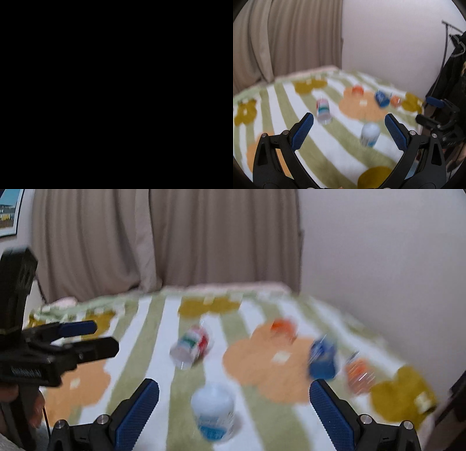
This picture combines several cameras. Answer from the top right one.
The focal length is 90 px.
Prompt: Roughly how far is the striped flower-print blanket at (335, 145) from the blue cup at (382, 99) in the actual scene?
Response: 31.6 cm

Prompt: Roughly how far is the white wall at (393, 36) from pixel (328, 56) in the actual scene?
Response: 85.6 cm

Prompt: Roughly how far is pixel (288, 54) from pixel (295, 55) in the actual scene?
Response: 8.8 cm

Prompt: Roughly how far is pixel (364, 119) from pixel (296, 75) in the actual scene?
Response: 85.2 cm

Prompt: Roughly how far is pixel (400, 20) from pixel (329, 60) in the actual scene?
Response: 101.8 cm

